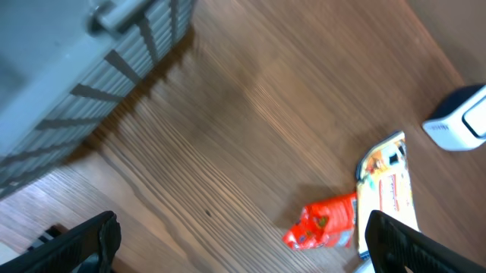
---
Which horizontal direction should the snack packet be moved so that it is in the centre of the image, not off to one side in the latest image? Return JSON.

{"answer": "left"}

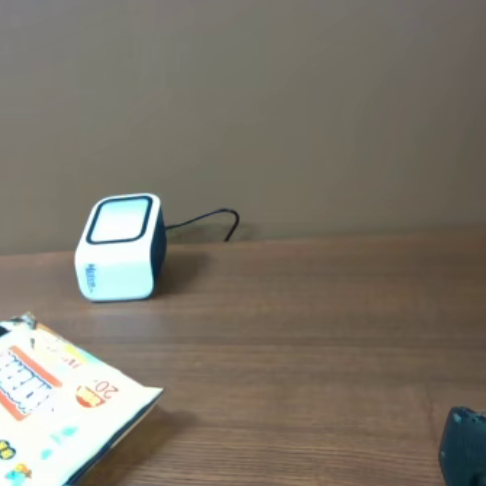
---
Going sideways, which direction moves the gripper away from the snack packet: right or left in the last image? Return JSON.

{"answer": "right"}

